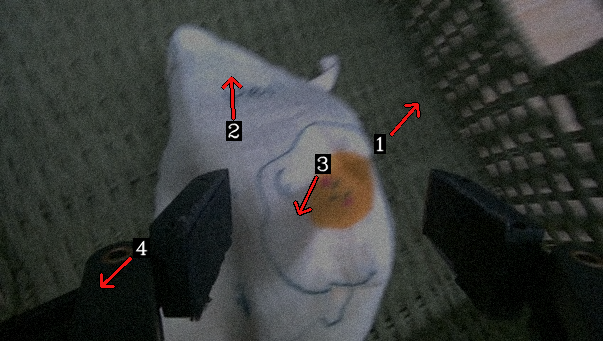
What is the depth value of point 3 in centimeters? 13.8 cm.
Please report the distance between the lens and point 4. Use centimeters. 5.6 cm.
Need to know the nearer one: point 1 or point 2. Point 2.
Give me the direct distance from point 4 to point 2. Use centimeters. 11.4 cm.
